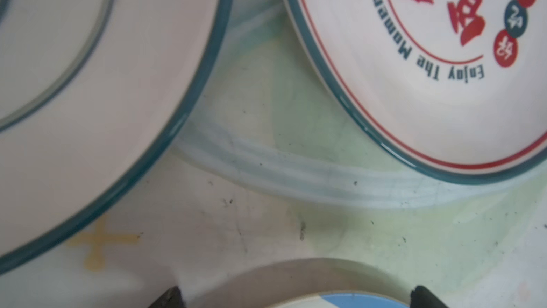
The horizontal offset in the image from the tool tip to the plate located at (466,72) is 8.8 centimeters right.
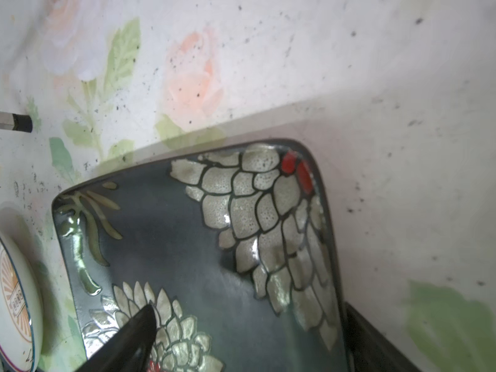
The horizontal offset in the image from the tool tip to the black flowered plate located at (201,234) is 2.5 centimeters left.
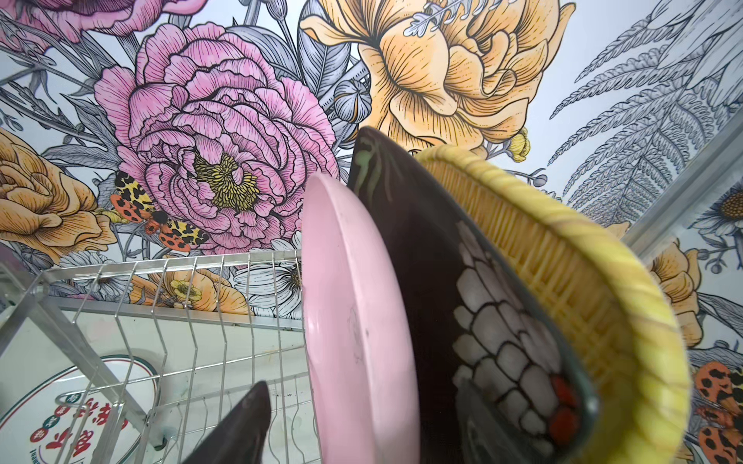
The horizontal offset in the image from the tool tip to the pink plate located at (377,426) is 0.3 centimeters right.
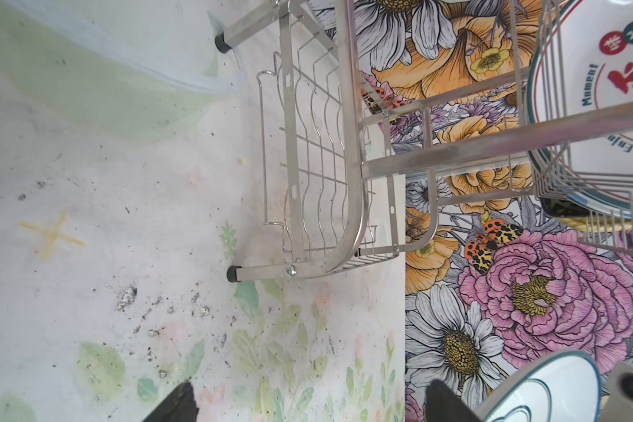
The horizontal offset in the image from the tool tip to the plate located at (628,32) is 26.0 centimeters right.
